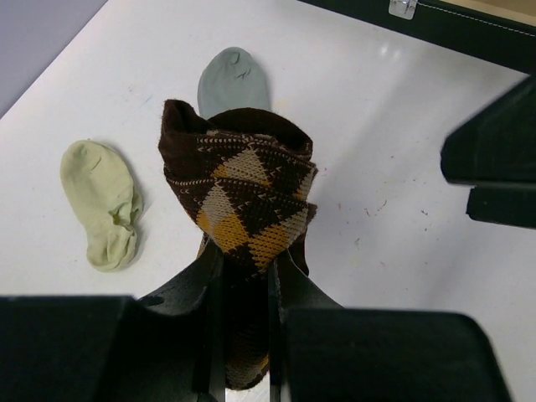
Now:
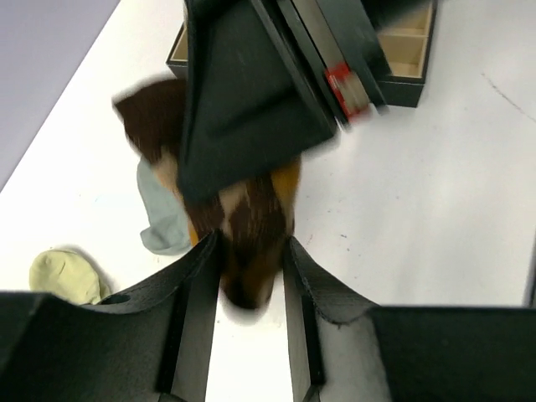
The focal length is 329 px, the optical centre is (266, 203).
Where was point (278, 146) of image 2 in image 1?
moved
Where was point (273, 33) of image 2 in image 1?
moved
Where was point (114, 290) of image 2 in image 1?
[146, 203]
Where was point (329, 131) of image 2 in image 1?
moved
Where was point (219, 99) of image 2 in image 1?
moved
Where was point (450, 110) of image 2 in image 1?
out of view
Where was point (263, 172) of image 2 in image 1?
moved
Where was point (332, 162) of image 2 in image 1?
[433, 125]
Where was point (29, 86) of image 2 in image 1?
out of view
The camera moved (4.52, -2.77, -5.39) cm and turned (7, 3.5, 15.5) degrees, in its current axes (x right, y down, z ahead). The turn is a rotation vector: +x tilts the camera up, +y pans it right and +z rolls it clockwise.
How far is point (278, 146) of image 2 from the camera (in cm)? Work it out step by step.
In image 1: it moved, so can't triangulate
Depth ≈ 12.0 cm
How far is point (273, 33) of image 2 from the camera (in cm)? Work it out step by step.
In image 1: it moved, so can't triangulate
Depth ≈ 9.7 cm
